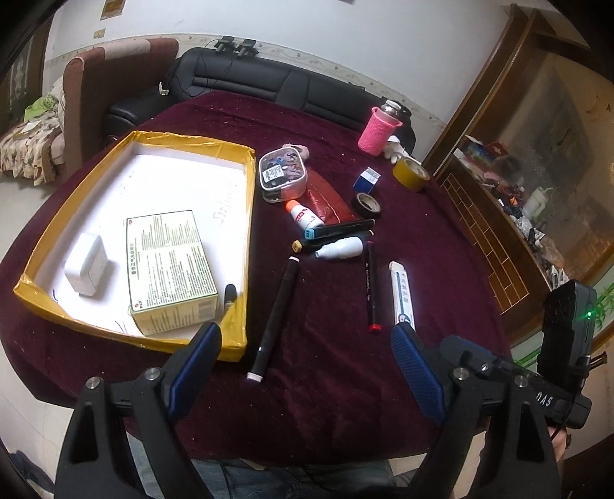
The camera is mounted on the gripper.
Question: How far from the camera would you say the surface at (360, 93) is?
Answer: 1355 millimeters

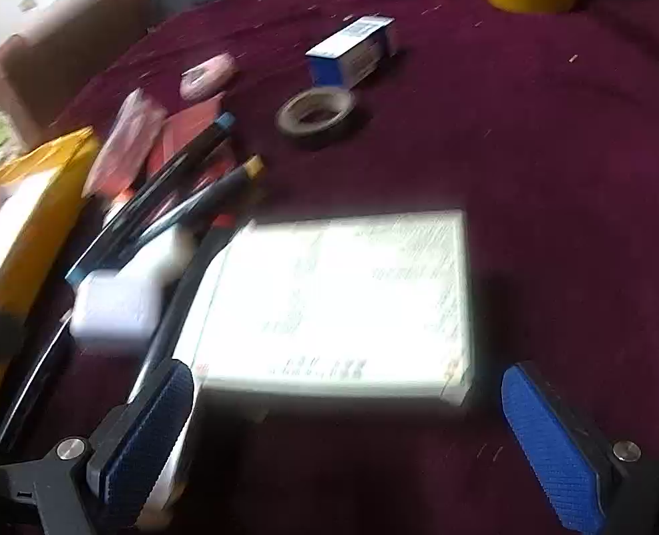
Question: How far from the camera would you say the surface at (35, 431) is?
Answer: 197 millimeters

